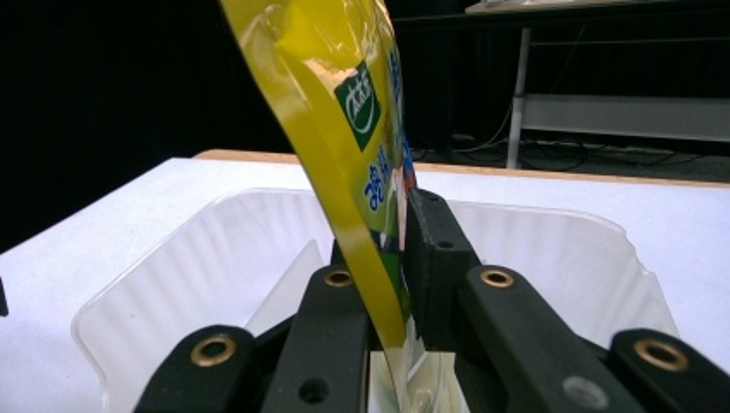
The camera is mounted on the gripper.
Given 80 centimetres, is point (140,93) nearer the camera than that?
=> No.
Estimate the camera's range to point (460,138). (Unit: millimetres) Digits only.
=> 1950
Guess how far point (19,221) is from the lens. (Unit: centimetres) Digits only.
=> 85.7
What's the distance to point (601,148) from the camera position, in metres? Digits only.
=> 1.846
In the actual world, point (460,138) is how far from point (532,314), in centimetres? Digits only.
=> 198.1
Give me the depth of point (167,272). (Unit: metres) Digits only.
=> 0.212
